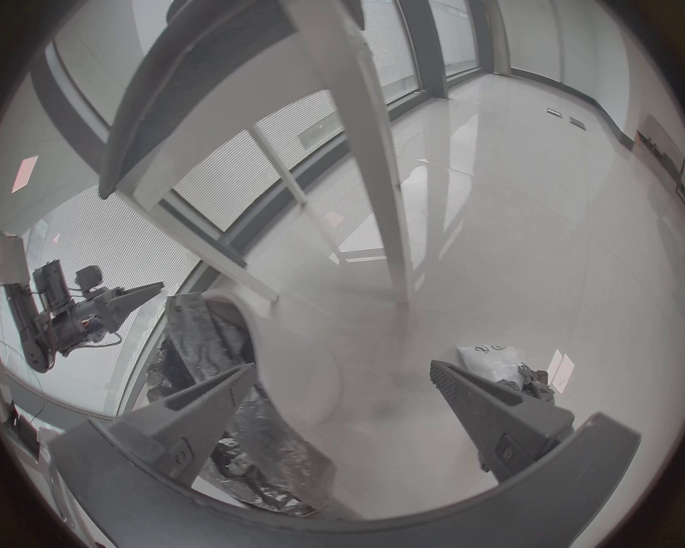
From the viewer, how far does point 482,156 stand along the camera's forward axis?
1.415 ft

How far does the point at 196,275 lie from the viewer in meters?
0.572

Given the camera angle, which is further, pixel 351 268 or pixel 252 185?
pixel 252 185

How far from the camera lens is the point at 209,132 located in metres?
0.098

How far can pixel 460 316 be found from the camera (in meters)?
0.300

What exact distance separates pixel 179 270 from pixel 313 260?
0.551m

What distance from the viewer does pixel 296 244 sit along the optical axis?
52.7cm

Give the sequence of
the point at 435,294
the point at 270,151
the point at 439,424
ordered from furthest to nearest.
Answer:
the point at 270,151 → the point at 435,294 → the point at 439,424

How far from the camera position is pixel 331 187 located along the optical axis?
58.7 cm

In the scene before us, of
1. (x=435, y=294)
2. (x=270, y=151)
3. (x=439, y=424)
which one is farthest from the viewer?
(x=270, y=151)

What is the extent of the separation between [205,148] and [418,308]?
385 millimetres

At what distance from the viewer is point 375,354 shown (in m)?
0.328

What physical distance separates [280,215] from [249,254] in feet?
0.567

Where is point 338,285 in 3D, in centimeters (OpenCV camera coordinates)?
(-0.5, 2.9, 42.0)

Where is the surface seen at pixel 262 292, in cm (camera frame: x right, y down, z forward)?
(-18.8, 4.5, 42.0)

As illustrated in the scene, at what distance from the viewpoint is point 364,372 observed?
0.320 m

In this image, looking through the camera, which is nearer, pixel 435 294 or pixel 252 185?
pixel 435 294

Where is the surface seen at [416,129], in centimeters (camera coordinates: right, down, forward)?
(31.0, -58.2, 59.3)

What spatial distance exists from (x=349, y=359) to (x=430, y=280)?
0.743 ft

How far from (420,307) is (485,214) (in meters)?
0.286

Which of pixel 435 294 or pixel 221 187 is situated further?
pixel 221 187

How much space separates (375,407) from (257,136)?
0.704m

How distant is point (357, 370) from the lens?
0.325m
